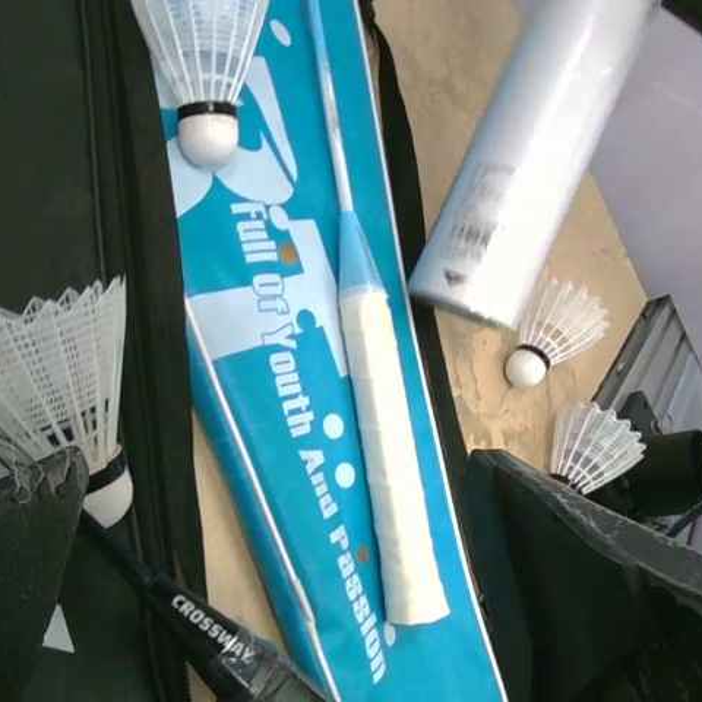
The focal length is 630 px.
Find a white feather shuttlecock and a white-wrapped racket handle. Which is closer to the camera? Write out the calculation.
White feather shuttlecock: pixel (563, 325), depth ≈ 43.5 cm
White-wrapped racket handle: pixel (417, 606), depth ≈ 28.5 cm
Depths: 28.5 < 43.5
Answer: white-wrapped racket handle
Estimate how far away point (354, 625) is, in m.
0.272
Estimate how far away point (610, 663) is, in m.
0.087
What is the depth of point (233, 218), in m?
0.291
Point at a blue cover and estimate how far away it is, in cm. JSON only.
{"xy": [258, 208], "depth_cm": 30.2}
